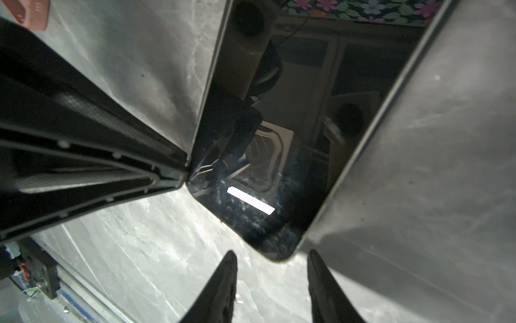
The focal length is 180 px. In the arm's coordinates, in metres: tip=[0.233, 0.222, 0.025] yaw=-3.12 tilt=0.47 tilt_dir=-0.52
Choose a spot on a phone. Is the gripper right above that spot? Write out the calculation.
Phone: pixel (301, 173)
Going straight down, the gripper lands at: (275, 243)
Gap right in the image: about 0.014 m
Gap up in the image: about 0.042 m
Image right, in the arm's axes = (cos(yaw), sin(yaw)) = (cos(-3.12), sin(-3.12)) = (-1.000, -0.022)
Image up, in the arm's axes = (-sin(yaw), cos(yaw)) = (0.022, -1.000)
Move = gap right * image right + gap up * image up = 0.014 * (-1.000, -0.022) + 0.042 * (0.022, -1.000) = (-0.013, -0.042) m
Goal = tip + move = (0.233, 0.222) + (-0.013, -0.042) = (0.220, 0.180) m
Length of the move = sqrt((-0.013)^2 + (-0.042)^2) = 0.044 m
Lined up (within 0.02 m)? 0.044 >= 0.02, so no
